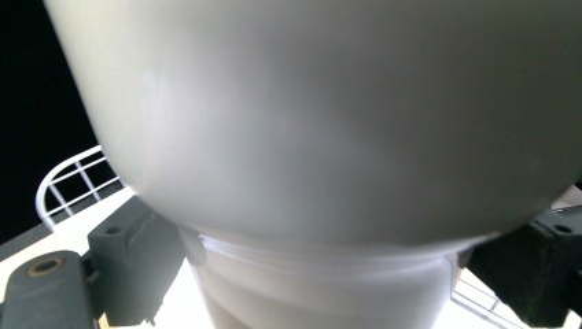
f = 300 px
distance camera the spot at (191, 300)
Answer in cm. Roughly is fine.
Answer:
21 cm
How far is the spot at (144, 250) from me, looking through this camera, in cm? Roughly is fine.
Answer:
7 cm
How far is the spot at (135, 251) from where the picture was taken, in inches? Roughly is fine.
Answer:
3 in
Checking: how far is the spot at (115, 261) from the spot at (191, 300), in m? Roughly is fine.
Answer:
0.16 m
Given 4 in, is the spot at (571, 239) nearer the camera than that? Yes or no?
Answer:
yes
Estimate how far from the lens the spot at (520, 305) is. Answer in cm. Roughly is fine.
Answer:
7 cm
